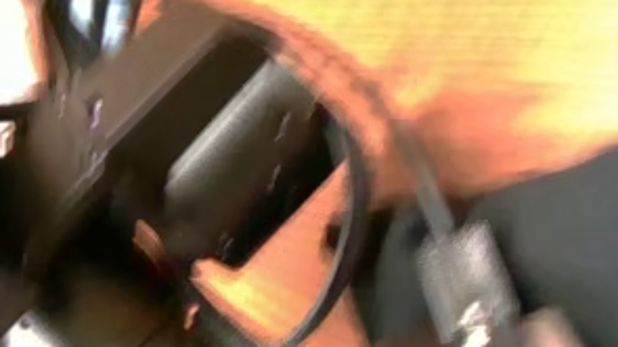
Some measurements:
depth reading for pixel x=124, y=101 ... 17 cm
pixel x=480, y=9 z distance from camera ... 28 cm
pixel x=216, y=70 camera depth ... 17 cm
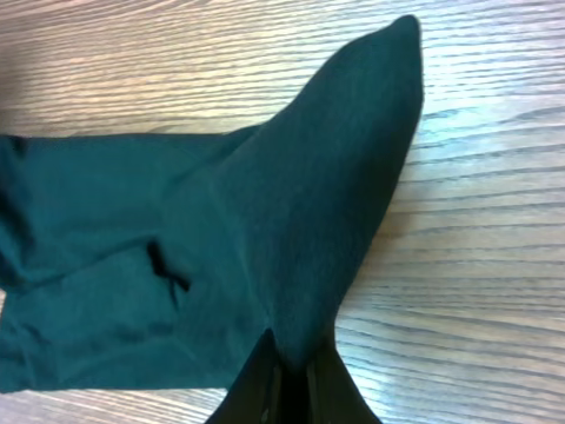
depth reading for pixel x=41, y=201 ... 30 cm
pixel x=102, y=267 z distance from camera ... 29 cm
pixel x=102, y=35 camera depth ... 29 cm
